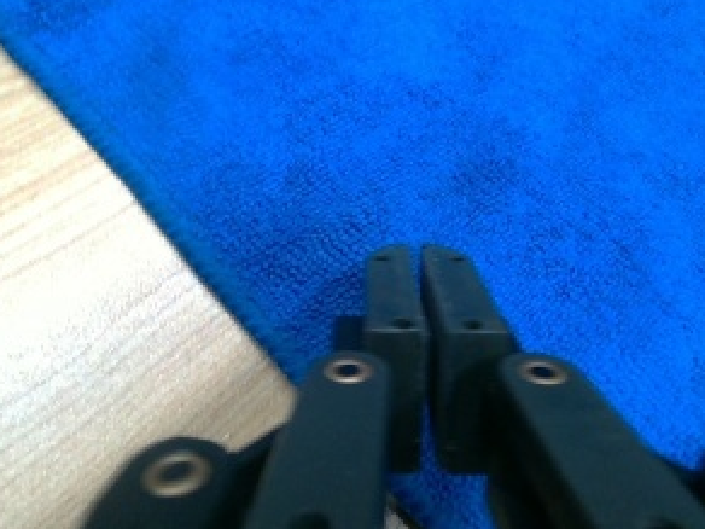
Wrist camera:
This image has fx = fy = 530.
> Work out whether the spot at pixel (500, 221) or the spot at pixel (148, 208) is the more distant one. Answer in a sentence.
The farther one is the spot at pixel (500, 221).
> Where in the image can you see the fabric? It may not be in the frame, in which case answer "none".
(575, 124)
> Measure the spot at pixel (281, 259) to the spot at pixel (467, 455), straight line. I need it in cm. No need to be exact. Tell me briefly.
6 cm or so.
